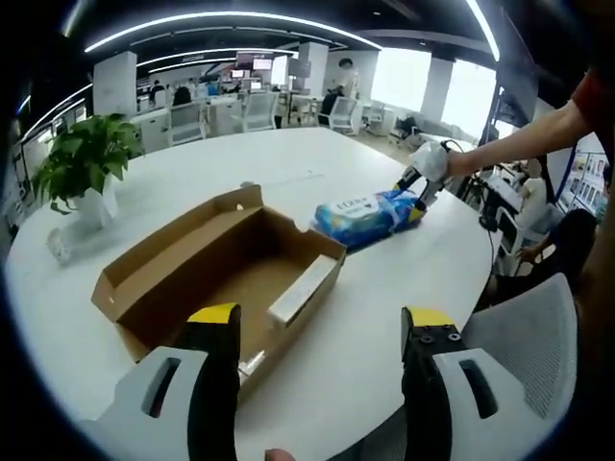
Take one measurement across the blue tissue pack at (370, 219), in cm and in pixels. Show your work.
True size ≈ 9.4 cm
Edge pixels: (366, 196), (375, 240)
Size in pixels = sqrt((375 - 366)^2 + (240 - 196)^2) = 45 px
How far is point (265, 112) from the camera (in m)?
2.405
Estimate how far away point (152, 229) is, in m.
0.359
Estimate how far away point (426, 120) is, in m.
3.944
